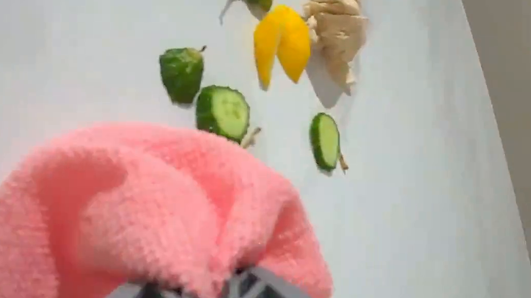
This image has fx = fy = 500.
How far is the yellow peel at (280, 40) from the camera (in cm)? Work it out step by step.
True size ≈ 3.6 cm
Edge pixels: (275, 7), (287, 76)
Size in pixels = √((287 − 275)² + (76 − 7)²) = 70 px
Depth = focal length × true size / size in pixels = 500 × 3.6 / 70 = 25.7 cm
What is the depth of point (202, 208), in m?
0.114
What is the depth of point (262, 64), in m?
0.239
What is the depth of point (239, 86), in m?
0.222
